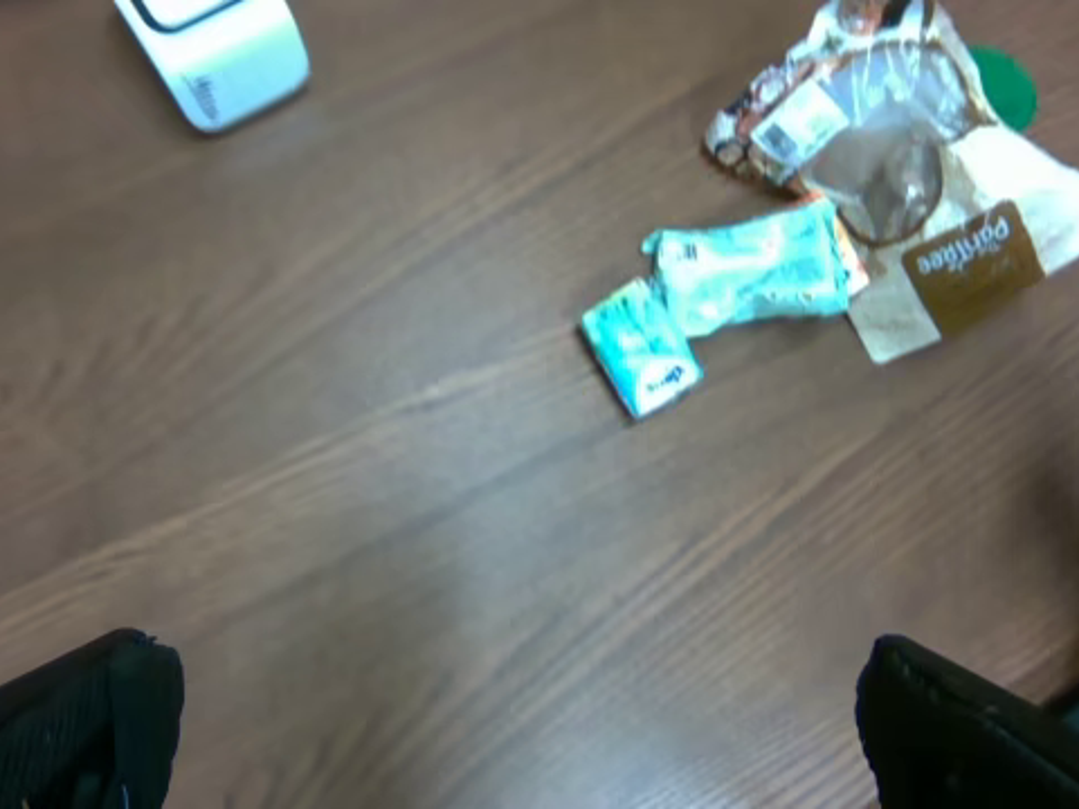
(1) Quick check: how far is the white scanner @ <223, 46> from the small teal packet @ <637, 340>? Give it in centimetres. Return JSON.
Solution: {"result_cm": 31.1}
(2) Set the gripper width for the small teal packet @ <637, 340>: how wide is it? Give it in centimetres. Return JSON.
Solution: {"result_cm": 5.1}
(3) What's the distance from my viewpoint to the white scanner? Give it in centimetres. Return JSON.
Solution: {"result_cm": 44.1}
